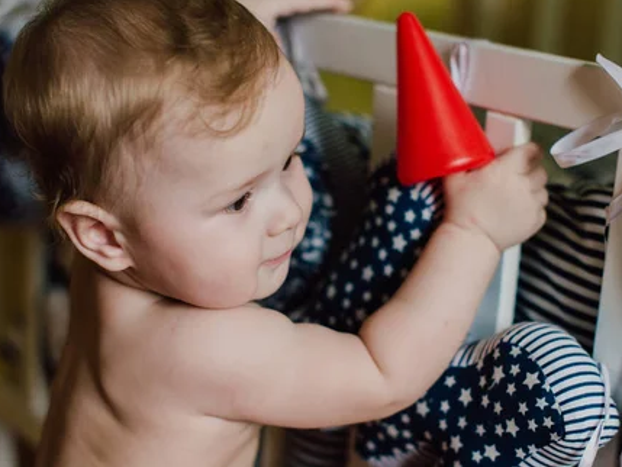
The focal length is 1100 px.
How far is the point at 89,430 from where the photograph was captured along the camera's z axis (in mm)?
883

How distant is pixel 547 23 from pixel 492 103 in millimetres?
583

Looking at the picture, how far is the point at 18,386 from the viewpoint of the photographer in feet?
5.11

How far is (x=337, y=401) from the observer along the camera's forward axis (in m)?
0.79

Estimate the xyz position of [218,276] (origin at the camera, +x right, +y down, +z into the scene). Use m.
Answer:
(-0.06, 0.03, 0.76)

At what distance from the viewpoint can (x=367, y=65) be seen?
36.0 inches

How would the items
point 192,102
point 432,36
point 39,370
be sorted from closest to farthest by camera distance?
point 192,102 < point 432,36 < point 39,370

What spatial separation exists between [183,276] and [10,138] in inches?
20.8

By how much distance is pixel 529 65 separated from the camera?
0.76 metres

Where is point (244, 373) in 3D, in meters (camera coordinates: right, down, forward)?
(-0.05, 0.10, 0.78)

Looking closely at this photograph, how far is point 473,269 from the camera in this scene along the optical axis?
2.57 ft

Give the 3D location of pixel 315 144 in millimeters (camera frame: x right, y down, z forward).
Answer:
(4, -80, 980)

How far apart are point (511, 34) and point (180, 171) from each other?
32.7 inches

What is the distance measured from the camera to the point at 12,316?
161 cm

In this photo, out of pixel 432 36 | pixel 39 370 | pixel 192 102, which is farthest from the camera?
pixel 39 370

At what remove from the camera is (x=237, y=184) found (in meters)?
0.73

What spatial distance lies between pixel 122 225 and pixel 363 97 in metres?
0.56

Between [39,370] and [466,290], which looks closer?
[466,290]

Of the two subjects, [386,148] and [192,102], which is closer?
[192,102]

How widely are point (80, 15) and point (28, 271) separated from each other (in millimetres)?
765

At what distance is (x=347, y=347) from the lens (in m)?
0.80

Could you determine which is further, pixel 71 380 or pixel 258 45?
pixel 71 380

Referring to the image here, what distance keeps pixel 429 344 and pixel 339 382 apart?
0.07m
